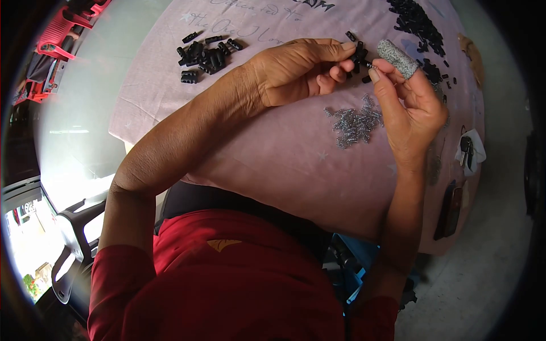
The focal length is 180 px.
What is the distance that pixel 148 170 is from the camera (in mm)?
163

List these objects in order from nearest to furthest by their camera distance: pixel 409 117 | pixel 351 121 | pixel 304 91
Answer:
pixel 409 117 < pixel 304 91 < pixel 351 121

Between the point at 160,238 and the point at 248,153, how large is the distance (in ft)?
0.794

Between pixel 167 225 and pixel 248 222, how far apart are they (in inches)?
6.34

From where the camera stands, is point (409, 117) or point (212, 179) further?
point (212, 179)

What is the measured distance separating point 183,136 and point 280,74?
0.377 feet

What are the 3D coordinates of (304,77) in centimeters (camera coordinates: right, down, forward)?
(3.9, -11.3, 18.0)

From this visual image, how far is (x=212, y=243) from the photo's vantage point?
0.692 feet

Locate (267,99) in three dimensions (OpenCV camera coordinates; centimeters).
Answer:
(-0.4, -7.8, 17.0)

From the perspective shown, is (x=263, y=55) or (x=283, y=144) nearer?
(x=263, y=55)

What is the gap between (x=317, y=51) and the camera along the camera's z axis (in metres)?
0.136

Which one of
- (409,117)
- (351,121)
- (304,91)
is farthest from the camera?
(351,121)

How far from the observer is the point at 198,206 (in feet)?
1.054

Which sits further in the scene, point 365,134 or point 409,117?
point 365,134

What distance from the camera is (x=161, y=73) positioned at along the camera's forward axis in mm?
192

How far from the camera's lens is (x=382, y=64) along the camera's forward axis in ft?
0.415

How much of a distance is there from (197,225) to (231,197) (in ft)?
0.289

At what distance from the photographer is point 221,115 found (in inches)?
6.65

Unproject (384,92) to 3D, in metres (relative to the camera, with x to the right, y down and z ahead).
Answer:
(0.111, -0.081, 0.132)

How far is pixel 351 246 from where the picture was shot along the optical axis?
54.3 cm

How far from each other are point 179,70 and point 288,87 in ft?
0.536

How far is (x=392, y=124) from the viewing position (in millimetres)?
139

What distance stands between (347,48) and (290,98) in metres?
0.087
